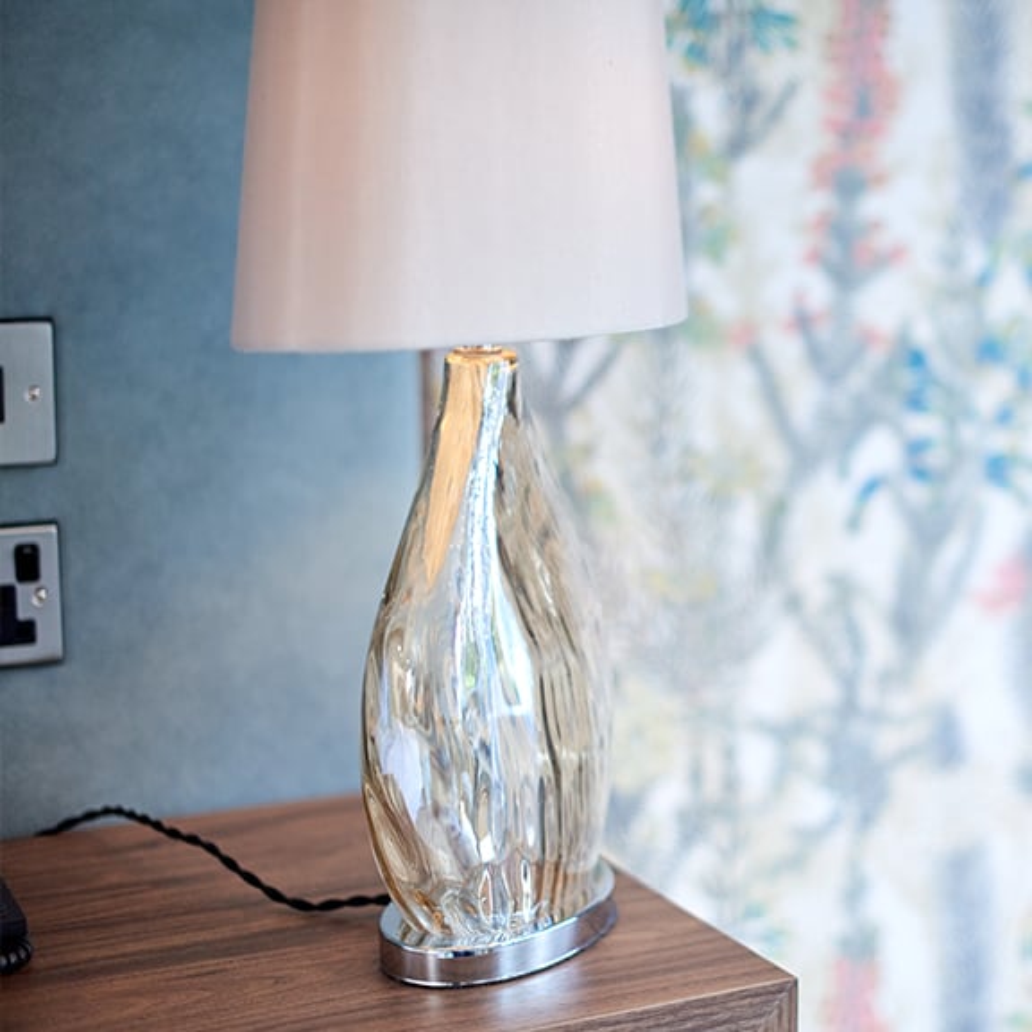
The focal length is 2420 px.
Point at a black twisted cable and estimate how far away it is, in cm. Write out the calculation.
Position in the image: (219, 857)
Endpoints: (43, 828), (384, 903)
Size in the image = sqrt((384 - 43)^2 + (903 - 828)^2) = 349 px
Physical size: about 19.7 cm
Depth = focal length * physical size / size in the image = 2420 * 19.7 / 349 = 136.6 cm
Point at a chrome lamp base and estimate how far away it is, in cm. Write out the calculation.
Position in the image: (493, 955)
Endpoints: (380, 966), (615, 921)
Size in the image = sqrt((615 - 380)^2 + (966 - 921)^2) = 239 px
Physical size: about 12.6 cm
Depth = focal length * physical size / size in the image = 2420 * 12.6 / 239 = 127.6 cm
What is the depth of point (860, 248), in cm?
171.4
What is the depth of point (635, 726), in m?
1.711
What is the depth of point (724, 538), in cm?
171.5
